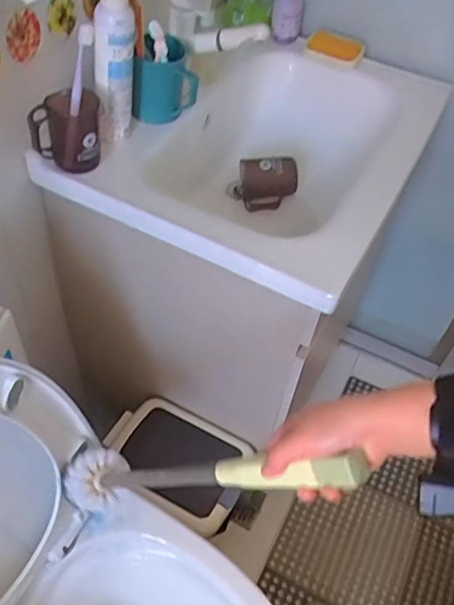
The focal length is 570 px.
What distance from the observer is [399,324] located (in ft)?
5.392

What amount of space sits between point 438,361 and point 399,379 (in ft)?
0.392

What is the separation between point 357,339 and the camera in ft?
5.503

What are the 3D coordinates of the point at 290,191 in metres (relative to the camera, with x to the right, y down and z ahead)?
(0.114, -0.200, 1.029)

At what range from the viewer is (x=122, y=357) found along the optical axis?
43.63 inches

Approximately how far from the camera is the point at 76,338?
111.5 cm

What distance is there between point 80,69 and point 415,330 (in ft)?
3.999

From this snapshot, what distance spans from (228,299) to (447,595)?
98.0cm

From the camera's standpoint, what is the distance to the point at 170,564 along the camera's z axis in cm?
90.9

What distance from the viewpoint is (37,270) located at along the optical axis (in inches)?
37.55

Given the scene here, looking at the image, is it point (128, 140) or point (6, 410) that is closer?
point (6, 410)

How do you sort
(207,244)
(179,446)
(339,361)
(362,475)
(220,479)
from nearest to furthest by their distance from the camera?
(362,475) → (220,479) → (207,244) → (179,446) → (339,361)

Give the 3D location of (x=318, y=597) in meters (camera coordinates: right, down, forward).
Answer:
(0.200, 0.647, 1.235)

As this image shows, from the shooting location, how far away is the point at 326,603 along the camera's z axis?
1230mm

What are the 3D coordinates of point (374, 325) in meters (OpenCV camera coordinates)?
(0.428, 0.067, 1.653)

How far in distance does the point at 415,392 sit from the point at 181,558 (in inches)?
24.08

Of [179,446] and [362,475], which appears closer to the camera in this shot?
[362,475]

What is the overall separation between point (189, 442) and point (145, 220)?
1.686 feet

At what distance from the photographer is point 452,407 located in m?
0.406

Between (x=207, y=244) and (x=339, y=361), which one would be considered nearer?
(x=207, y=244)

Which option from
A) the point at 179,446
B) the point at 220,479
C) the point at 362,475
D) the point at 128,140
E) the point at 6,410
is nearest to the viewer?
the point at 362,475

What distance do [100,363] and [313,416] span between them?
2.513ft

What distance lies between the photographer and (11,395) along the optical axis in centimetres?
64.8
